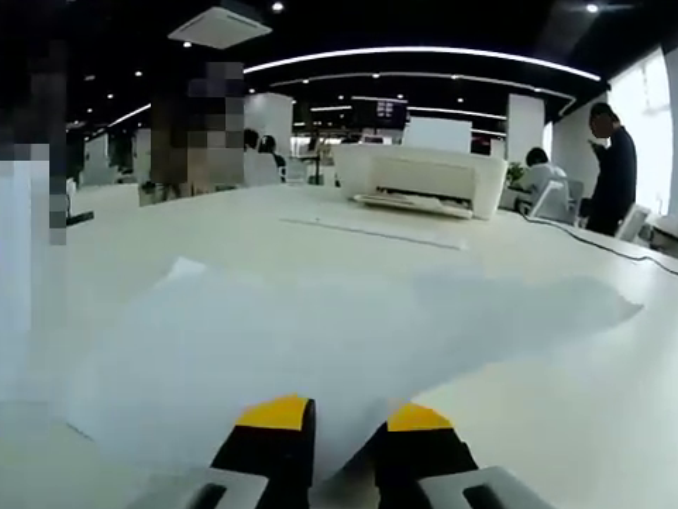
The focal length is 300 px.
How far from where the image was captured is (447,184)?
26.00 inches

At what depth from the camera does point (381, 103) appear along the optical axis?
289.7 cm

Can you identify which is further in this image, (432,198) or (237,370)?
(432,198)

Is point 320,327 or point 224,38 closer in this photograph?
point 320,327

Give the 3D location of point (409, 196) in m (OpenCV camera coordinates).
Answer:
(0.177, -0.147, 0.727)

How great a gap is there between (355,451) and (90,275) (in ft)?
1.037

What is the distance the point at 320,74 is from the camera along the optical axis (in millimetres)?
5018

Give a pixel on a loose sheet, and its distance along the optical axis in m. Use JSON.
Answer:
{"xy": [315, 333], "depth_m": 0.183}

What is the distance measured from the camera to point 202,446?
0.093 m

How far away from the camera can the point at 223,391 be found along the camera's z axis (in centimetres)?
12.6

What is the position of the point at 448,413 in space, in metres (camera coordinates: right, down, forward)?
(0.051, 0.074, 0.118)

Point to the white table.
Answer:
[625, 418]

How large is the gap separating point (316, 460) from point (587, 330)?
0.234 meters

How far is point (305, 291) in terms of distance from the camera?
0.242 metres

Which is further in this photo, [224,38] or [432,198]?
[224,38]

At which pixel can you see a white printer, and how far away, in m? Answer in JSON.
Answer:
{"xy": [420, 178], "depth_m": 0.685}

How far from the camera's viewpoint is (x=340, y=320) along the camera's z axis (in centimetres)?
19.9

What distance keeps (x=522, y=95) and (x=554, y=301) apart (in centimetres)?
580.2

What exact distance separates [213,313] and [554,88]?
19.021ft

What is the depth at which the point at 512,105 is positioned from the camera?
424.0cm
